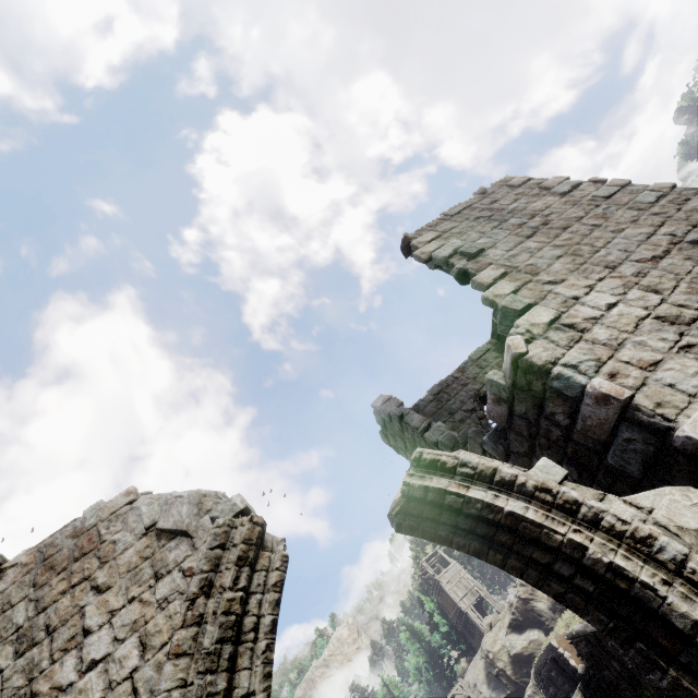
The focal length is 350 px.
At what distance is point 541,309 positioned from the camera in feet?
16.8

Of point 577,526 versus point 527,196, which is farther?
point 527,196

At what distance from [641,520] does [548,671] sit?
85.8 ft

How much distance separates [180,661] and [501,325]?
215 inches

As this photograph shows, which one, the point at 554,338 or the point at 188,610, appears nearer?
the point at 188,610

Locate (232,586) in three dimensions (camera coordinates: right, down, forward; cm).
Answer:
(-106, 217, 320)

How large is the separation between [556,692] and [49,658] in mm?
28633

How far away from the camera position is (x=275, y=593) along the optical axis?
11.2 ft

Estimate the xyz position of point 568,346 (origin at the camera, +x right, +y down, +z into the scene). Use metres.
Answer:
(2.85, -0.04, 4.53)

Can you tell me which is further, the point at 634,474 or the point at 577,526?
the point at 634,474

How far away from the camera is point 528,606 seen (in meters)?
26.5

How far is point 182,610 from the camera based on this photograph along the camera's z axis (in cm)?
301

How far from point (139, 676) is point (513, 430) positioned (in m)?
5.33

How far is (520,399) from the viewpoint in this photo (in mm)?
5035

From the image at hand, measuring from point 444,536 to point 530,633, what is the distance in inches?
1277

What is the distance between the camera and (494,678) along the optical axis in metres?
27.8

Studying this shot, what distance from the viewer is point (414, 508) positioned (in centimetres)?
357

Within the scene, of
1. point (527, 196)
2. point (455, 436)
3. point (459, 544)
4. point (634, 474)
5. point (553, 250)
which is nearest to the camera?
point (459, 544)

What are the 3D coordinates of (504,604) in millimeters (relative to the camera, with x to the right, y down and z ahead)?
(13742, 22614, 30859)

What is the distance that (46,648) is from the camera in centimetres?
327

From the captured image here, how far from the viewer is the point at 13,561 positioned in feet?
13.2

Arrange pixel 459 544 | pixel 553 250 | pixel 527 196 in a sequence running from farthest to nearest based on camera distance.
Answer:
pixel 527 196 > pixel 553 250 > pixel 459 544

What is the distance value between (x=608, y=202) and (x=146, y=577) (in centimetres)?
978
